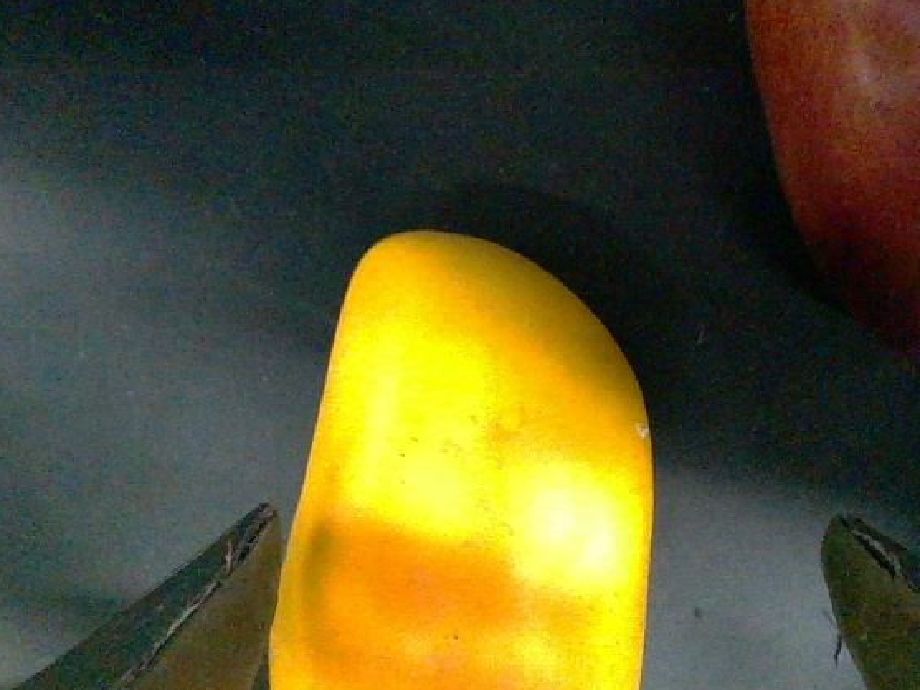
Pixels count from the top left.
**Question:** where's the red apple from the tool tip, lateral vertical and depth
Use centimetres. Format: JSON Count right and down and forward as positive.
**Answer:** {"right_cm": 5.1, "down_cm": -6.0, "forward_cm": 3.2}

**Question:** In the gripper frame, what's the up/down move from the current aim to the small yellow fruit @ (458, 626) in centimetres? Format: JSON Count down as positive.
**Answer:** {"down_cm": 0.7}

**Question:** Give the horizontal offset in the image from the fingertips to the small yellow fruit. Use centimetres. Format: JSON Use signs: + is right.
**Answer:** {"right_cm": -1.3}

